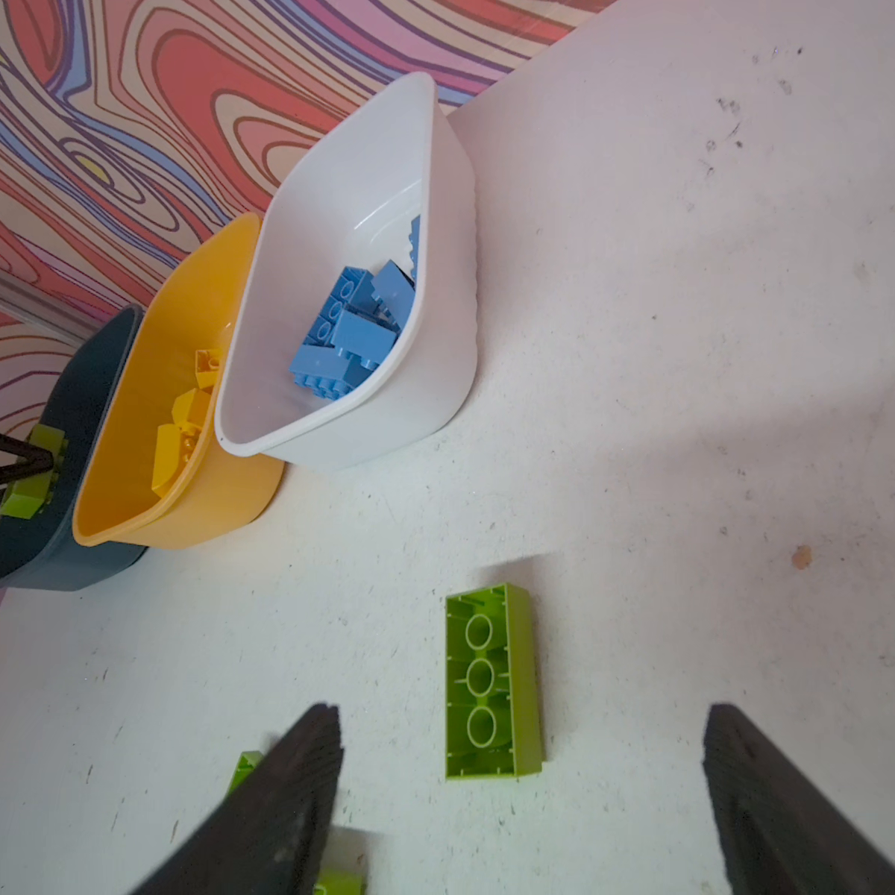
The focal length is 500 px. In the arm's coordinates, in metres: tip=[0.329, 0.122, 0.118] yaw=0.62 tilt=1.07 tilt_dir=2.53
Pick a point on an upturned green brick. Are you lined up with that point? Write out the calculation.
Upturned green brick: pixel (490, 681)
Where the gripper would land, going straight down: (670, 734)
Offset right in the picture ≈ -0.065 m
Offset up in the picture ≈ 0.018 m
Picture right, in the arm's axes = (cos(yaw), sin(yaw)) = (cos(0.62), sin(0.62)) = (0.814, 0.581)
Picture up, in the arm's axes = (-sin(yaw), cos(yaw)) = (-0.581, 0.814)
Move = offset right · picture right + offset up · picture up = -0.065 · (0.814, 0.581) + 0.018 · (-0.581, 0.814) = (-0.063, -0.023) m
Goal = tip + move = (0.329, 0.122) + (-0.063, -0.023) = (0.266, 0.099) m
Distance to move = √((-0.063)² + (-0.023)²) = 0.067 m
Lined up (within 0.02 m)? 0.067 ≥ 0.02, so no
